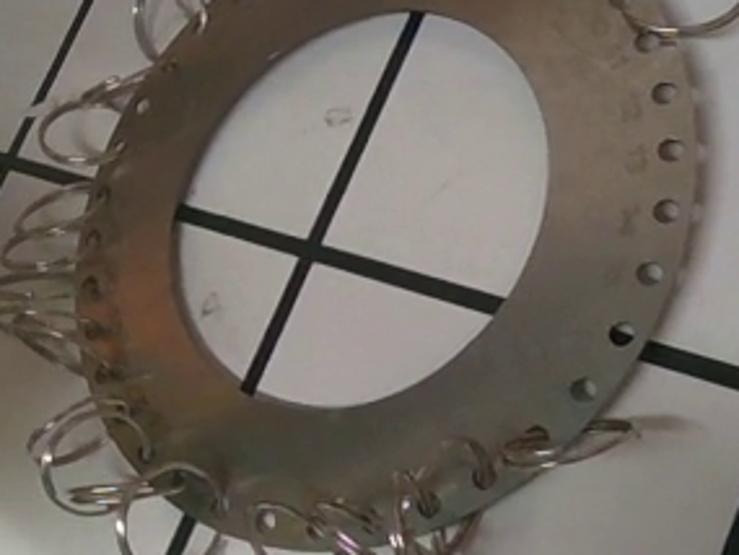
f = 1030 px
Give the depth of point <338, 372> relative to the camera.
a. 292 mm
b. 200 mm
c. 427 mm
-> b. 200 mm
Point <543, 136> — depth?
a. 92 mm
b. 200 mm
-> b. 200 mm
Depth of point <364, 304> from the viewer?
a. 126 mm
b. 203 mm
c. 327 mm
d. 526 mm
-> b. 203 mm
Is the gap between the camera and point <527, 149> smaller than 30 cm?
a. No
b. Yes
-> b. Yes
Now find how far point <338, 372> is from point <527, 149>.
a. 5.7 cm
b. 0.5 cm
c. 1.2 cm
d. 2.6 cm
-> a. 5.7 cm
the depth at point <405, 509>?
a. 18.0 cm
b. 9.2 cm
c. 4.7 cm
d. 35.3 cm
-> a. 18.0 cm
